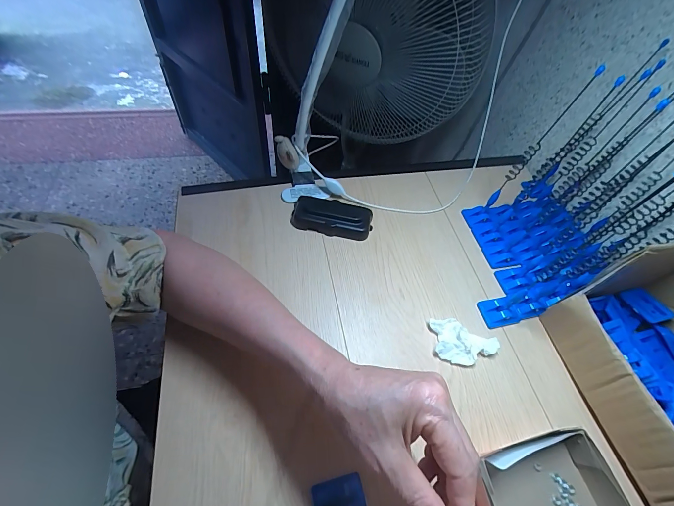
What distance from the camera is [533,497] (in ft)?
0.962

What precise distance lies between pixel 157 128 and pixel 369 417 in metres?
1.838

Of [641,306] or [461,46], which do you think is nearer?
[641,306]

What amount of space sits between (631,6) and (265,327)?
0.588 meters

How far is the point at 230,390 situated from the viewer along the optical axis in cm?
32.9

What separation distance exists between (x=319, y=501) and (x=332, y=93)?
651 millimetres

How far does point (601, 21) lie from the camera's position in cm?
43.5

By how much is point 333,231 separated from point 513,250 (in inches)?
9.69

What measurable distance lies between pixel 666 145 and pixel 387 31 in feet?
1.393

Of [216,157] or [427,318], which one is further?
[216,157]

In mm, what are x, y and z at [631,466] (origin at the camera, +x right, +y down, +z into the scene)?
(277, 201, 298)

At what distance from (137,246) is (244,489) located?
0.239 meters

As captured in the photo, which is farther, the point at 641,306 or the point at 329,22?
the point at 641,306

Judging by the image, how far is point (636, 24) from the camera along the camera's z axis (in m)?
0.397

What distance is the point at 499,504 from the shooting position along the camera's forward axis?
285mm

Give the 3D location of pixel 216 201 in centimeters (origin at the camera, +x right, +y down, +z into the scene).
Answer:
(-17.6, -7.5, 46.1)

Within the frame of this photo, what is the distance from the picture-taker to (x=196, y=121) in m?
1.398

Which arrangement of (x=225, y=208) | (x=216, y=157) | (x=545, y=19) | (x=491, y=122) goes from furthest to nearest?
(x=216, y=157)
(x=491, y=122)
(x=545, y=19)
(x=225, y=208)

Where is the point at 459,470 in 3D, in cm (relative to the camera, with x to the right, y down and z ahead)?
(7.7, 13.7, 19.9)

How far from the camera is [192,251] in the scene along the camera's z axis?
31.8 cm

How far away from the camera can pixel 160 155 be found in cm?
146.5

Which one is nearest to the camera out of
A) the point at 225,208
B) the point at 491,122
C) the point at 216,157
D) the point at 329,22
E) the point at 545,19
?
the point at 329,22

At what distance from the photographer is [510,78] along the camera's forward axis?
1.977 ft
